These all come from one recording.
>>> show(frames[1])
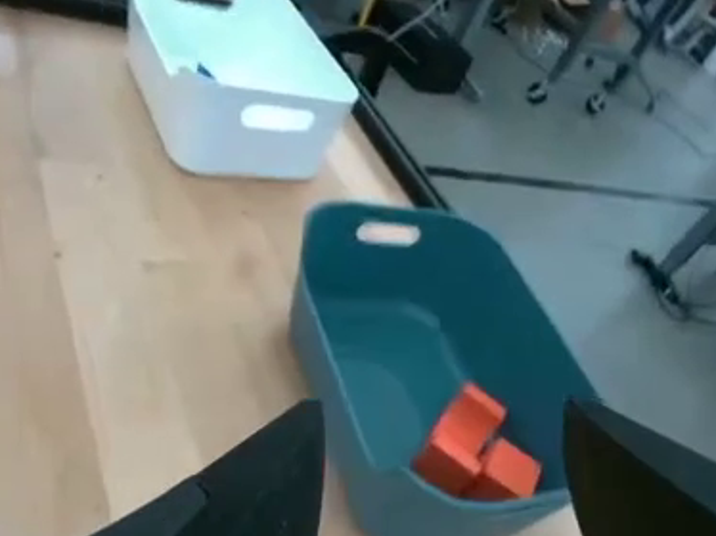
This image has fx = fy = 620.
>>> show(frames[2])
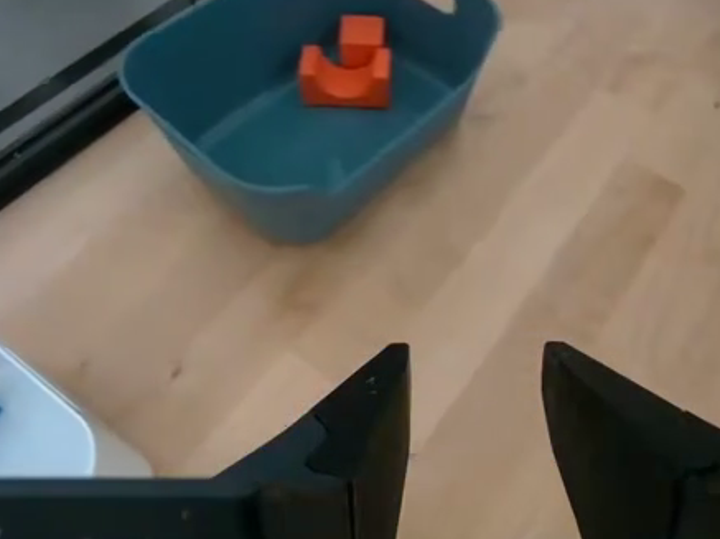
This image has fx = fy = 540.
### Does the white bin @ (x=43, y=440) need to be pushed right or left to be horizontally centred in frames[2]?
right

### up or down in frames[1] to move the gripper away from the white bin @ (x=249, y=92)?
down

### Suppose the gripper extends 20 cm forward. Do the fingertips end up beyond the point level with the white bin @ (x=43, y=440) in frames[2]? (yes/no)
yes

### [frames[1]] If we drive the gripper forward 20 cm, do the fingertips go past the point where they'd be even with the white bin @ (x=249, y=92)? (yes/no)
no

